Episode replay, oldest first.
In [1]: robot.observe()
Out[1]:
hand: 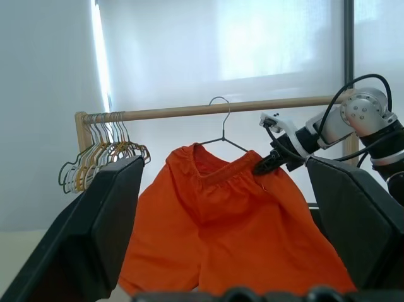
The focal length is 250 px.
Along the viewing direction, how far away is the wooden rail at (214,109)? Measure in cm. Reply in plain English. From the lens, the wooden rail at (214,109) is about 73.9 cm away.
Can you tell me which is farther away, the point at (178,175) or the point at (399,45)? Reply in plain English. Looking at the point at (178,175) and the point at (399,45), the one further back is the point at (399,45).
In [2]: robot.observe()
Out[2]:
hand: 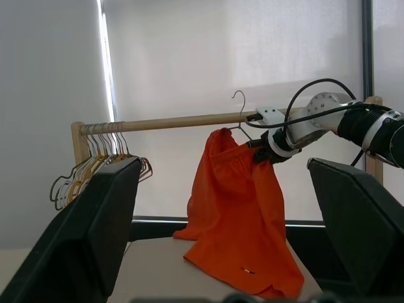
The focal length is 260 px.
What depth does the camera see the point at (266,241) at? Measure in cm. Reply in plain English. In this image, the depth of the point at (266,241) is roughly 52.8 cm.
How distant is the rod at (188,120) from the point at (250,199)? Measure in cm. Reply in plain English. In the real scene, the point at (250,199) and the rod at (188,120) are separated by 28.0 cm, point to point.
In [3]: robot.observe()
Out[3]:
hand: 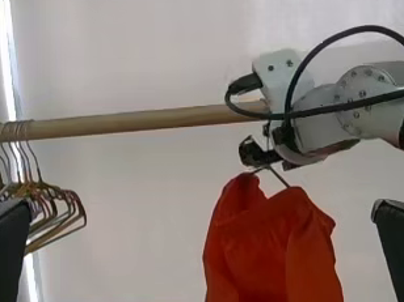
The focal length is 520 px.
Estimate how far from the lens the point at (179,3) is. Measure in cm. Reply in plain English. The point at (179,3) appears at a camera distance of 124.8 cm.
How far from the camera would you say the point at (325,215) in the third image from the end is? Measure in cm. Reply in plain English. In camera coordinates, the point at (325,215) in the third image from the end has a depth of 9.3 cm.
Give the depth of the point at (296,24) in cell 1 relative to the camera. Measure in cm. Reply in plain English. The point at (296,24) in cell 1 appears at a camera distance of 101.8 cm.
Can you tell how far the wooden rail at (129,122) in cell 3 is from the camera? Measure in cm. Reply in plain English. The wooden rail at (129,122) in cell 3 has a depth from the camera of 76.1 cm.
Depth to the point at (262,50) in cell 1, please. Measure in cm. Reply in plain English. The estimated depth of the point at (262,50) in cell 1 from the camera is 105.5 cm.
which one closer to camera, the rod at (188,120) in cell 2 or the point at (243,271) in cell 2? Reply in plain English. Checking the rod at (188,120) in cell 2 against the point at (243,271) in cell 2, the one with less depth is the point at (243,271) in cell 2.
